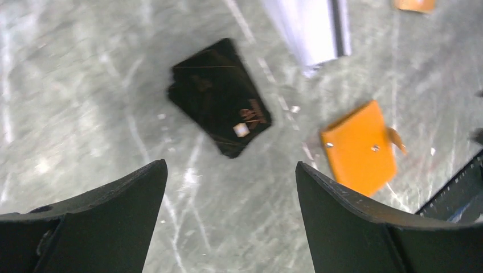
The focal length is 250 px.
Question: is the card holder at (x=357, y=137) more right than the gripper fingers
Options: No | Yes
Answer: Yes

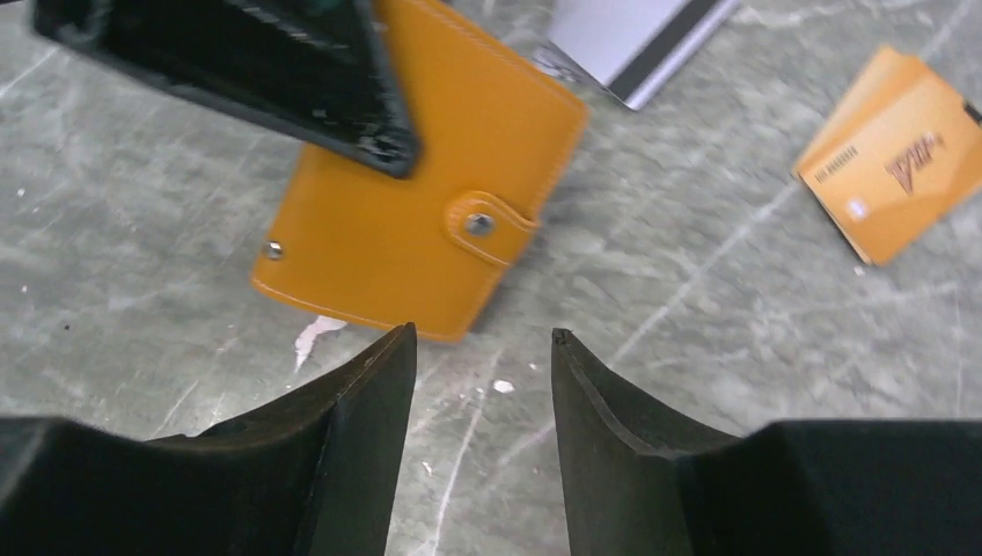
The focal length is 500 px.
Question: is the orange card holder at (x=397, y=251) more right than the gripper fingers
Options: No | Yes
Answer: No

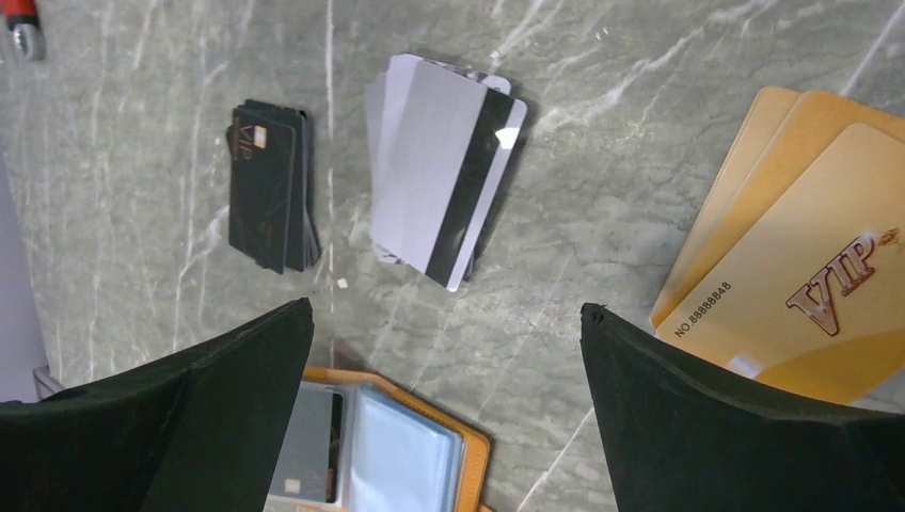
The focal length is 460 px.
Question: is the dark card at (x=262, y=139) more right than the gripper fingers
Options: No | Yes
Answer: No

